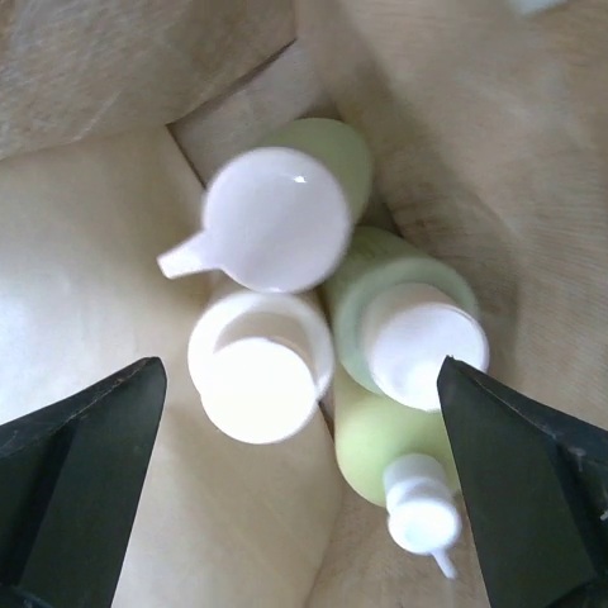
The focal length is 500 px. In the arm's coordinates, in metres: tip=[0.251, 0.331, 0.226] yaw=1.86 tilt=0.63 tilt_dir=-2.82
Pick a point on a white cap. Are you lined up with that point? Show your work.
White cap: pixel (413, 326)
Going straight down, the gripper lands at: (307, 312)
Offset right in the picture: about 0.042 m
Offset up in the picture: about -0.001 m
Picture right, in the arm's axes = (cos(yaw), sin(yaw)) = (cos(1.86), sin(1.86)) = (-0.285, 0.958)
Picture up, in the arm's axes = (-sin(yaw), cos(yaw)) = (-0.958, -0.285)
Move = offset right * picture right + offset up * picture up = 0.042 * (-0.285, 0.958) + (-0.001) * (-0.958, -0.285) = (-0.011, 0.041) m
Goal = tip + move = (0.251, 0.331) + (-0.011, 0.041) = (0.240, 0.372) m
Distance to move = sqrt((-0.011)^2 + 0.041^2) = 0.042 m
Lined up (within 0.02 m)? 0.042 >= 0.02, so no
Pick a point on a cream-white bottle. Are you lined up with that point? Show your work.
Cream-white bottle: pixel (259, 347)
Going straight down, the gripper lands at: (307, 312)
Offset right in the picture: about -0.019 m
Offset up in the picture: about -0.008 m
Picture right, in the arm's axes = (cos(yaw), sin(yaw)) = (cos(1.86), sin(1.86)) = (-0.285, 0.958)
Picture up, in the arm's axes = (-sin(yaw), cos(yaw)) = (-0.958, -0.285)
Move = offset right * picture right + offset up * picture up = -0.019 * (-0.285, 0.958) + (-0.008) * (-0.958, -0.285) = (0.013, -0.016) m
Goal = tip + move = (0.251, 0.331) + (0.013, -0.016) = (0.264, 0.315) m
Distance to move = sqrt(0.013^2 + (-0.016)^2) = 0.021 m
Lined up (within 0.02 m)? 0.021 >= 0.02, so no
